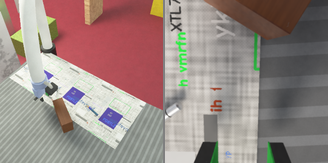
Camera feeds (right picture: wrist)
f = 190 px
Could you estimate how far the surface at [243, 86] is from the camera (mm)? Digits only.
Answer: 128
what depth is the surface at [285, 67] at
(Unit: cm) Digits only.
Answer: 12.7
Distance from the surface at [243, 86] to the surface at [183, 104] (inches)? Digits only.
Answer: 1.7
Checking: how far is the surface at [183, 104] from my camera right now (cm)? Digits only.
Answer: 13.1
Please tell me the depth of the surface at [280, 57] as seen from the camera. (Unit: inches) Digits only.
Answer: 4.9
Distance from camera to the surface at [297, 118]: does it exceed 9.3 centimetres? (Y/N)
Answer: Y.
